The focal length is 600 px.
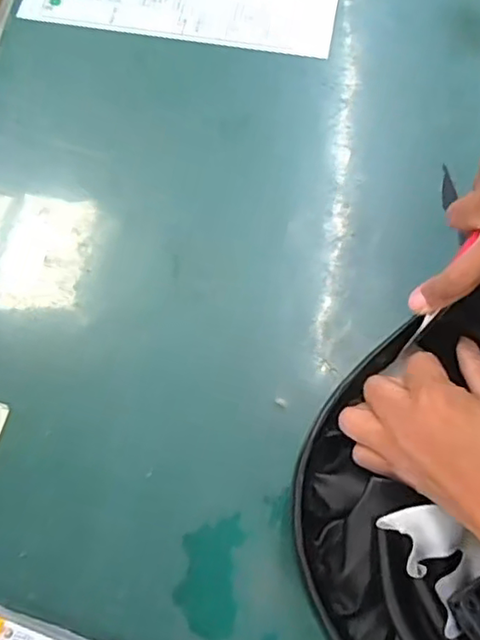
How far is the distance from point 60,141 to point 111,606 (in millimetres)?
359

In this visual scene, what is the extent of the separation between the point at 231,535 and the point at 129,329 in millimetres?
162

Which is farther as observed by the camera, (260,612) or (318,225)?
(318,225)

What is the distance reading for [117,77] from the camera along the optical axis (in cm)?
52.5

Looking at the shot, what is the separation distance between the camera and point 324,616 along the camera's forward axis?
0.344 m

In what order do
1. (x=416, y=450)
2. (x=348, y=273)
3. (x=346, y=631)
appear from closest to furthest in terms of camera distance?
1. (x=416, y=450)
2. (x=346, y=631)
3. (x=348, y=273)

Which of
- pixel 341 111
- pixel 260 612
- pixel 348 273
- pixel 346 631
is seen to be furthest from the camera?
pixel 341 111

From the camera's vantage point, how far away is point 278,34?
1.742 ft

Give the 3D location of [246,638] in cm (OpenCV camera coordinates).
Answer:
(0.6, 19.7, 39.8)

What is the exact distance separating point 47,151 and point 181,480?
0.295 metres

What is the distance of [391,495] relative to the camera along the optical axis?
0.333 meters

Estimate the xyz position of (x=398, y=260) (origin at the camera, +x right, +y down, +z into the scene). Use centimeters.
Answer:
(12.6, -4.9, 45.8)

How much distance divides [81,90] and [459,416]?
422 millimetres

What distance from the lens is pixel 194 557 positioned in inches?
16.41

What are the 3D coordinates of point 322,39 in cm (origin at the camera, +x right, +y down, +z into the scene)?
(7.7, -26.1, 52.3)

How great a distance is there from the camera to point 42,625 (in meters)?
0.405

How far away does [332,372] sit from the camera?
0.434 m

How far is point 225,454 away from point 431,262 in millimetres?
212

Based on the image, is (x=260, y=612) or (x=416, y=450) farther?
(x=260, y=612)

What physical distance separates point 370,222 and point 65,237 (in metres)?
0.246

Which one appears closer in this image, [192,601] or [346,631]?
[346,631]

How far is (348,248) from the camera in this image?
18.37 inches

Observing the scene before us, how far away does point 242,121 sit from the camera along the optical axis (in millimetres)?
503
